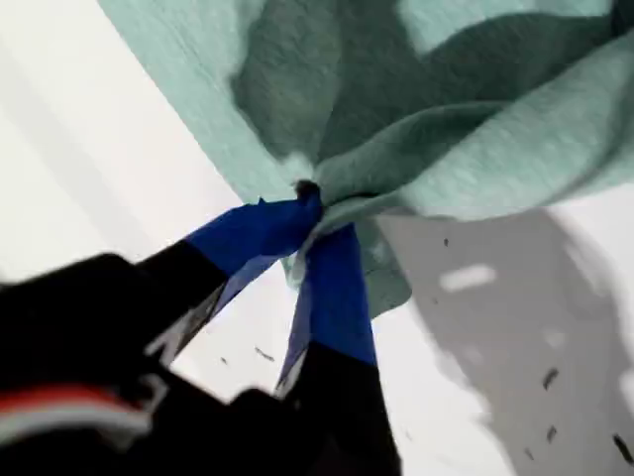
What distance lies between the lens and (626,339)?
0.177 metres

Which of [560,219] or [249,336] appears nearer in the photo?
[560,219]

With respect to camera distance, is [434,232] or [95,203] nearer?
[434,232]

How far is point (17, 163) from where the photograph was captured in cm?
26.3

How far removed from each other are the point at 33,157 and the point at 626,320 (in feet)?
0.914

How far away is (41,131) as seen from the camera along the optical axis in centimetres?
24.3

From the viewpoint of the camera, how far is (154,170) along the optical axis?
227 millimetres

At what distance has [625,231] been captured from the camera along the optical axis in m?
0.158

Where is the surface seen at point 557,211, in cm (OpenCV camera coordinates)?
(8.2, -0.9, 16.4)

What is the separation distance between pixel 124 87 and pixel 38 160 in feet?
0.266

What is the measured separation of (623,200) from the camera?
15.4 cm

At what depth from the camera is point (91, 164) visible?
0.241m

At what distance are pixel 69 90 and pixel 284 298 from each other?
0.137 meters

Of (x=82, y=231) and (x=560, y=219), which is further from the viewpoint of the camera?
(x=82, y=231)

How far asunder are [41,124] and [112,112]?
0.160 feet

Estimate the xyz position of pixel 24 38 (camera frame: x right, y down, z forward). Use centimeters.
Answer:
(-12.8, -8.8, 21.6)

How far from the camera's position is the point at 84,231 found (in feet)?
0.899

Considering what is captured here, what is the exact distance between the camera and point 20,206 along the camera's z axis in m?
0.284

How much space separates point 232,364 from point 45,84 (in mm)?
174

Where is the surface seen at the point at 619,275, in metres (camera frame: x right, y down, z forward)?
(0.104, 0.013, 0.166)

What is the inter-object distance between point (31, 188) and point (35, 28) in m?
0.094
